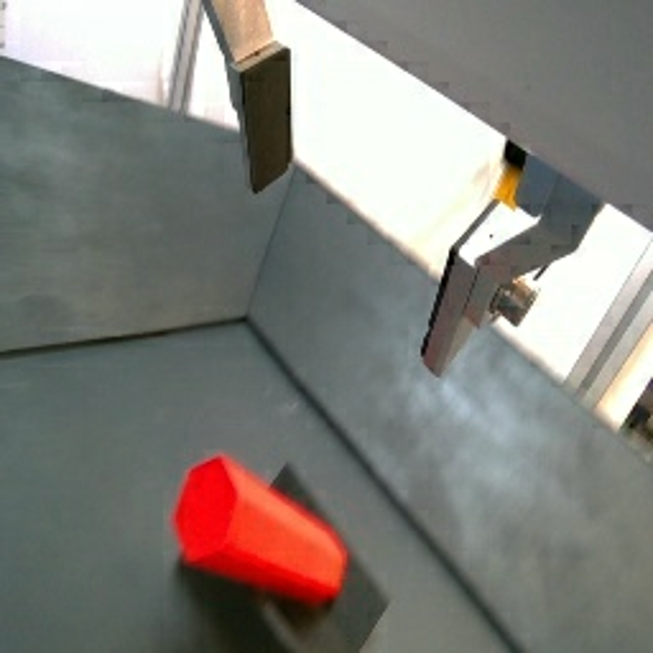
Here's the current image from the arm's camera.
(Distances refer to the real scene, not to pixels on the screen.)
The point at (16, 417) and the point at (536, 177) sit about 381 millimeters from each other.
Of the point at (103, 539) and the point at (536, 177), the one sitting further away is the point at (103, 539).
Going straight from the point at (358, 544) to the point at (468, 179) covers 423 millimeters.
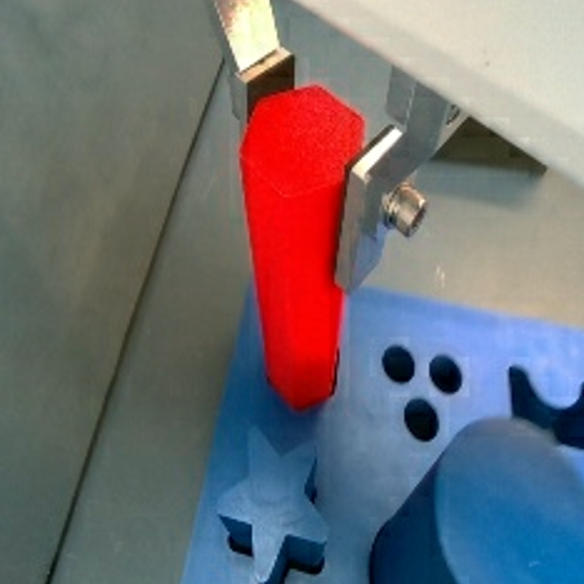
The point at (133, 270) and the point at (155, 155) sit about 84 millimeters from each other.
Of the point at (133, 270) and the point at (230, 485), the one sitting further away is the point at (133, 270).
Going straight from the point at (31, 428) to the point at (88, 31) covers 233 millimeters.
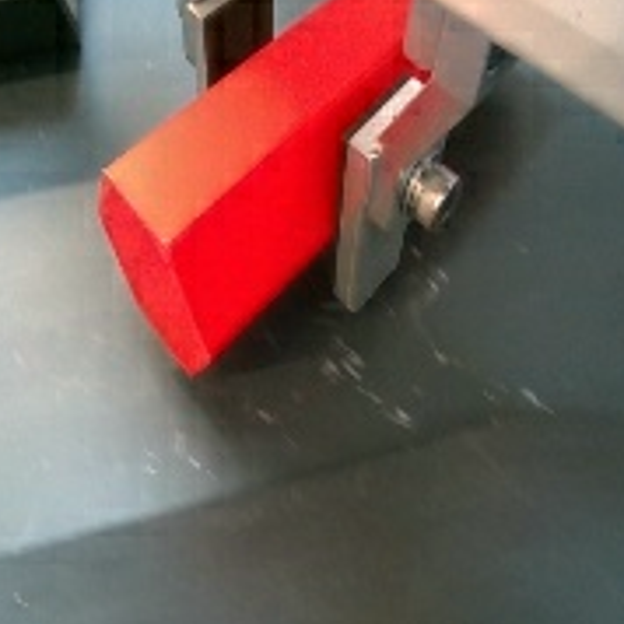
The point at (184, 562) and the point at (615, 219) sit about 148 millimeters from each other.
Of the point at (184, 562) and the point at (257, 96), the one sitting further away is the point at (257, 96).
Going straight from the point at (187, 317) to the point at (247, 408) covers 33 millimeters.
